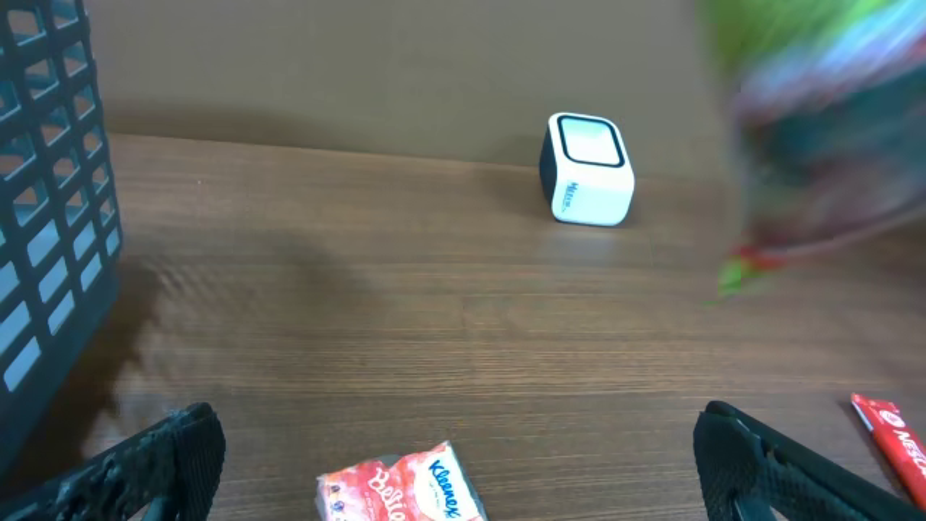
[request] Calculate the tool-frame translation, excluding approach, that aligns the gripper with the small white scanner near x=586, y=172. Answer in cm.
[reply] Right: 13.0 cm / down: 6.4 cm.
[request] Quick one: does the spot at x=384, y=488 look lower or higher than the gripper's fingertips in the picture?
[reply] Lower.
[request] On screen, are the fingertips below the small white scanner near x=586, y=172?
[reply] Yes.
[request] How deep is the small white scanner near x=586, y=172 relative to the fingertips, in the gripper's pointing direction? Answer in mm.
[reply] 423 mm.
